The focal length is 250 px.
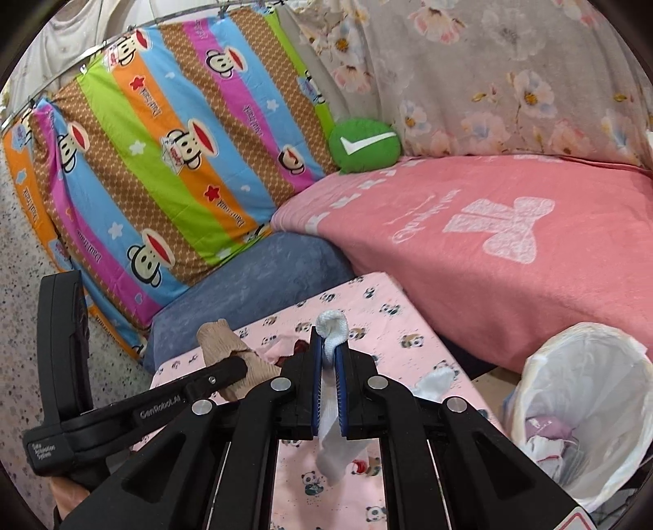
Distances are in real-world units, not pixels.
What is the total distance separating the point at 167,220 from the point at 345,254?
2.179 ft

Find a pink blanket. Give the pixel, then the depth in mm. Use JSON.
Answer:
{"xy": [510, 265], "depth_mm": 329}

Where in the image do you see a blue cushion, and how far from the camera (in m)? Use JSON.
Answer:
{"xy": [261, 277], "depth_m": 0.773}

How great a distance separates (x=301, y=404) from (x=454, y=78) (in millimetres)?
1034

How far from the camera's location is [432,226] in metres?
0.509

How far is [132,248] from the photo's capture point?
2.374ft

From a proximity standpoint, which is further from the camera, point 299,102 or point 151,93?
point 299,102

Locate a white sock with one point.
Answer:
(333,326)

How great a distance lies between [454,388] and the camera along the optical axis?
0.264 m

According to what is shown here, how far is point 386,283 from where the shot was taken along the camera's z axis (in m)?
0.496

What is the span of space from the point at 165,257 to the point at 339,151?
2.980 ft

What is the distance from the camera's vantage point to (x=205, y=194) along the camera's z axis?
2.788 ft

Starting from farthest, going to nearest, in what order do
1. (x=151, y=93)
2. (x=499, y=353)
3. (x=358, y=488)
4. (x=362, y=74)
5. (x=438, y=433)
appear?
(x=362, y=74)
(x=151, y=93)
(x=499, y=353)
(x=358, y=488)
(x=438, y=433)

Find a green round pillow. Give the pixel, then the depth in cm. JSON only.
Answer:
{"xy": [365, 147], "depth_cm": 107.1}

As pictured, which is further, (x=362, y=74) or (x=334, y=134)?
(x=334, y=134)

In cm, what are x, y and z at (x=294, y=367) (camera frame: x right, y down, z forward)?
(-1.3, 3.7, 9.6)

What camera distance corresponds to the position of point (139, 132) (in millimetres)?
607

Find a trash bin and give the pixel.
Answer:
(588, 404)

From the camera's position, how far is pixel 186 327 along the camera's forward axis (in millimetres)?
658

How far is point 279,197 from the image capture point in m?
1.056

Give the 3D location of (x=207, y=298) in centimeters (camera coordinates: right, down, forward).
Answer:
(-41.7, 8.2, 80.5)

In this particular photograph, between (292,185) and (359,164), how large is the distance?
0.332 meters
